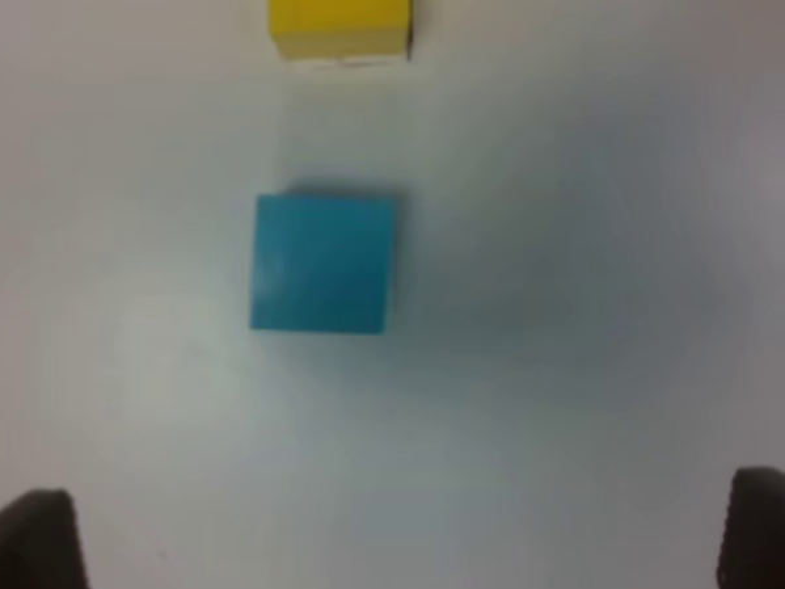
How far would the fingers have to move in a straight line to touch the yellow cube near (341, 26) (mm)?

160

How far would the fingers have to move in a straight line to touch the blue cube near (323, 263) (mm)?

125

